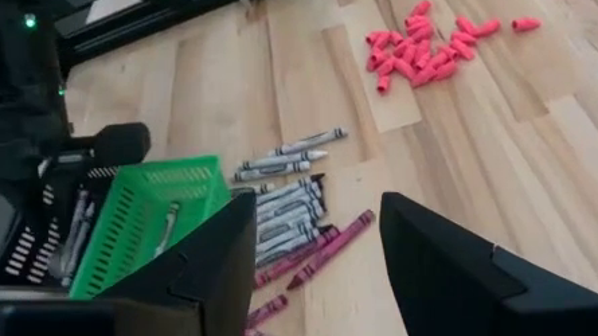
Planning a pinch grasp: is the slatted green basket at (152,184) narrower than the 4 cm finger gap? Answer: No
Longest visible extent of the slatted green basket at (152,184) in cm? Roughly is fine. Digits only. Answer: 14
